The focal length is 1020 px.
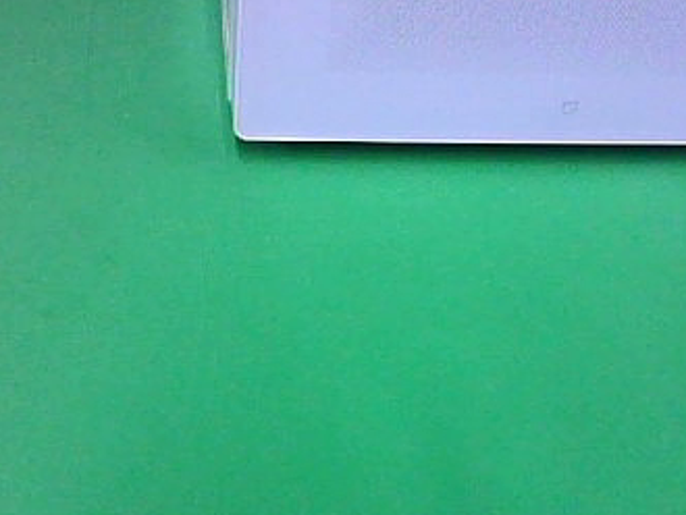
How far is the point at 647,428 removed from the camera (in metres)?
0.45

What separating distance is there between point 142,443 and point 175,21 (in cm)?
29.4

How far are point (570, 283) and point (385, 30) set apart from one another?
151 mm

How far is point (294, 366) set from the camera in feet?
1.49

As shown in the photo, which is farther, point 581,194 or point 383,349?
point 581,194

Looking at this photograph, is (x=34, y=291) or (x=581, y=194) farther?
(x=581, y=194)

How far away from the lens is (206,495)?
407 millimetres

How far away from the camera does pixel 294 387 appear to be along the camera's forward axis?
1.463 feet

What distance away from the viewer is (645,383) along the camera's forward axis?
463mm

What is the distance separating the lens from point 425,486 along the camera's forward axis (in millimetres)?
418

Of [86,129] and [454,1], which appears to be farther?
[86,129]

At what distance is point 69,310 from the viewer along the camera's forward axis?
465mm

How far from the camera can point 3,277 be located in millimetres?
476

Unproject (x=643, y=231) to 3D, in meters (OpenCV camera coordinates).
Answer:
(0.154, -0.013, 0.528)

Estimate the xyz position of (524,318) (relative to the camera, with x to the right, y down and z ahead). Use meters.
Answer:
(0.086, 0.029, 0.483)

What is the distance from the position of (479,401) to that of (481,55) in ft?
0.57

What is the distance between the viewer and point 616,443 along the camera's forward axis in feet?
1.44

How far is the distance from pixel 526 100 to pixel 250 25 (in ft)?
0.50

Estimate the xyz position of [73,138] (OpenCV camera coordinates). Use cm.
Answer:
(-14.2, -6.3, 54.3)

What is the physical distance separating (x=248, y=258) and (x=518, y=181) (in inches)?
6.06
